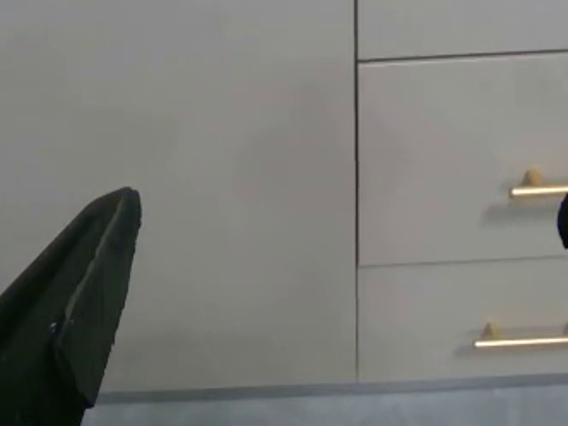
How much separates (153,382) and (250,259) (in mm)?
280

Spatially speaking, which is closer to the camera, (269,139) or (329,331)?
(269,139)

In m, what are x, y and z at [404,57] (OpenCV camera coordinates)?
(0.091, -0.116, 0.410)

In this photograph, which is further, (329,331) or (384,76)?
(329,331)

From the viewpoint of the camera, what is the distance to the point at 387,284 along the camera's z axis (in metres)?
0.583

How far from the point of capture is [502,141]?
1.497ft

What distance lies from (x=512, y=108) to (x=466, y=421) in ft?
1.509

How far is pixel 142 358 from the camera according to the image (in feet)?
2.277

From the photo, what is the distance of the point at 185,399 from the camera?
0.775 m

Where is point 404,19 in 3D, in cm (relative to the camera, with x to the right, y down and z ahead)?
(8.6, -13.8, 39.1)

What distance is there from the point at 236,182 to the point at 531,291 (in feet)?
1.123

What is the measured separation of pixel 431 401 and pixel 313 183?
0.412 m

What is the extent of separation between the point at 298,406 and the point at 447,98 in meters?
0.488

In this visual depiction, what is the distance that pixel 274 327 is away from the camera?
2.098 feet

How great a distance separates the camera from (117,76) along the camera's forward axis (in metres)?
0.428

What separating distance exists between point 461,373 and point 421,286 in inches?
7.42

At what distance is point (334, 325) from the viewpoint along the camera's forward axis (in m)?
0.634

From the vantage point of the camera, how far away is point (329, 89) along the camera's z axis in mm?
430

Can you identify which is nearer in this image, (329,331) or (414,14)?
(414,14)

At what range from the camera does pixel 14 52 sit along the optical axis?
416 millimetres

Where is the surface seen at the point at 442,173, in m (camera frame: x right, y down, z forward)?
(0.140, -0.035, 0.481)
